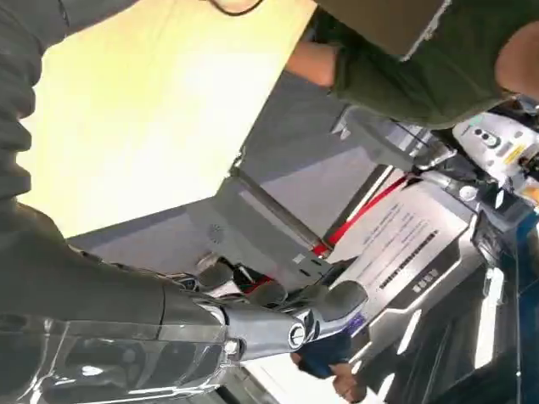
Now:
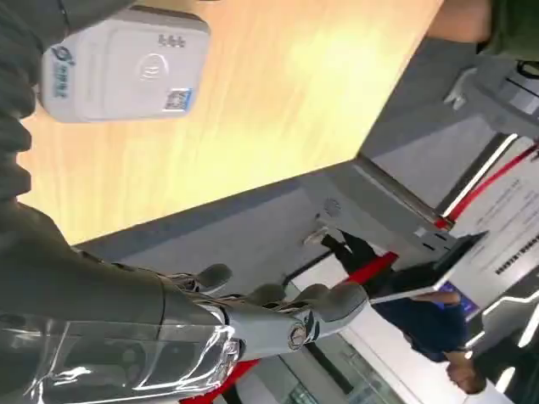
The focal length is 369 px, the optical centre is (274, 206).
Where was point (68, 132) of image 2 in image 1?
out of view
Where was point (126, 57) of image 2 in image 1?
out of view
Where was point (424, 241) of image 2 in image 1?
[301, 267]
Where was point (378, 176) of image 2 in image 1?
[266, 202]
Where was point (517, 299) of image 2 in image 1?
[397, 310]
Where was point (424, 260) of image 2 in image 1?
[300, 285]
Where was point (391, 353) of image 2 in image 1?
[281, 373]
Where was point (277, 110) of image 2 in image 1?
[109, 154]
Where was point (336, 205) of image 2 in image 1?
[219, 231]
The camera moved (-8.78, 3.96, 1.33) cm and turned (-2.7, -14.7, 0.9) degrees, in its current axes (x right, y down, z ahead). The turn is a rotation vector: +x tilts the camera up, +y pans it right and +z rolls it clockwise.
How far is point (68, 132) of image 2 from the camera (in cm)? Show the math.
In image 1: out of view, so can't triangulate
Estimated depth ≈ 30.0 cm
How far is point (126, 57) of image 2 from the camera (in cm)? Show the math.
In image 1: out of view, so can't triangulate
Estimated depth ≈ 26.2 cm
